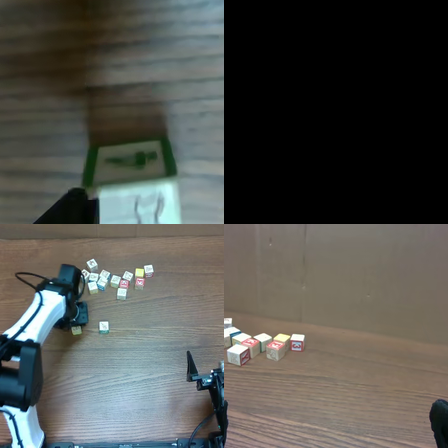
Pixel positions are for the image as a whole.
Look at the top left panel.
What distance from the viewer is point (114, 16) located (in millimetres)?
112

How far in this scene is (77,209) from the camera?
3.49 inches

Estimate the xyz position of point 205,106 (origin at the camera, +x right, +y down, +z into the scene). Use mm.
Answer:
(34, -2, 122)

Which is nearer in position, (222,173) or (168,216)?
(168,216)

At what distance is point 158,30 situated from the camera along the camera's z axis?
0.11 metres

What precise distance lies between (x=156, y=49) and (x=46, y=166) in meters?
0.06

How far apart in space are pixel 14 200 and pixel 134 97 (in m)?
0.06

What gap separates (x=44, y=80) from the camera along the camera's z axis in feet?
0.40

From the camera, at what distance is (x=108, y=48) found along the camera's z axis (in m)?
0.12

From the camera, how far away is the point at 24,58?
0.389 ft

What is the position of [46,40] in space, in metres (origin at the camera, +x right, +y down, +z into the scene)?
(-0.022, -0.024, 0.116)

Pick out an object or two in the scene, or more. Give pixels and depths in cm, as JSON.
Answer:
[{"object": "green-topped cube", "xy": [129, 159], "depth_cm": 11.5}]

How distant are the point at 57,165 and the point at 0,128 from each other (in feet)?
0.08

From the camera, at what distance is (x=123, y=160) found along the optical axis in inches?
4.53

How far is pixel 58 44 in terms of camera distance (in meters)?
0.12

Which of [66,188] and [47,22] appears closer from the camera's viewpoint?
[47,22]

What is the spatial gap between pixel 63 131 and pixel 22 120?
0.01m
